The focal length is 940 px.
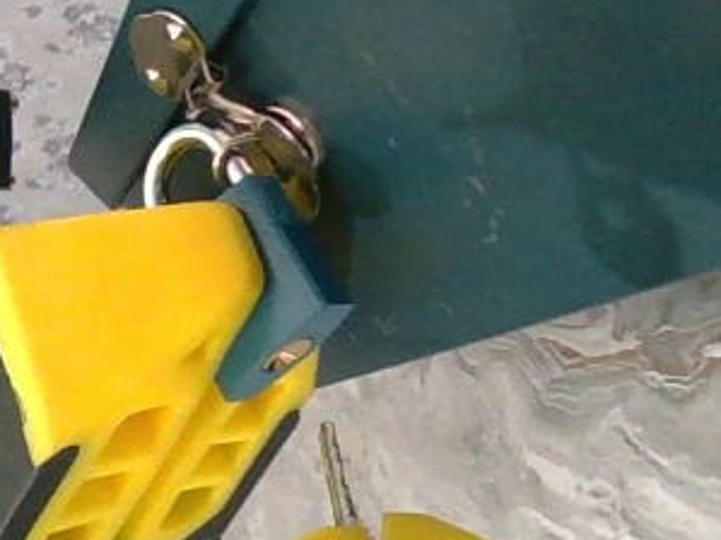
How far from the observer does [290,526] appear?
1.485 feet

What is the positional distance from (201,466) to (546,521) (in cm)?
13.5

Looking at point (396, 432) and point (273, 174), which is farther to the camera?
point (396, 432)

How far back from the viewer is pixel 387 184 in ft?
0.455

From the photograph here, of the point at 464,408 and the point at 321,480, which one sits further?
the point at 321,480

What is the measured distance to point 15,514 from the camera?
0.129 m

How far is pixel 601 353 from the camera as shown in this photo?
9.77 inches

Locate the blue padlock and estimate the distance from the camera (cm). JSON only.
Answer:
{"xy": [290, 268], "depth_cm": 13.2}

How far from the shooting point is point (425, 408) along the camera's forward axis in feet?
1.108

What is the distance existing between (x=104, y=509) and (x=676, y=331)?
14.0 cm

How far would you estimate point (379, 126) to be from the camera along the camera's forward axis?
131 mm

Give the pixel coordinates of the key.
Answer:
[338, 480]

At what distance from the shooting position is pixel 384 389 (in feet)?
1.226

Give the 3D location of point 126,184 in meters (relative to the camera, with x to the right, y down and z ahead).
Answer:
(-0.045, -0.017, 0.183)

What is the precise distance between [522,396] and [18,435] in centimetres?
18.0

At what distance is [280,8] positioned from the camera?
127 mm

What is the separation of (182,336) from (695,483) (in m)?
0.135

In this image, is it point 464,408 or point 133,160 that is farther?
point 464,408

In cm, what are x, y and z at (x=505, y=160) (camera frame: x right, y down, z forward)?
(1.9, -1.4, 12.1)
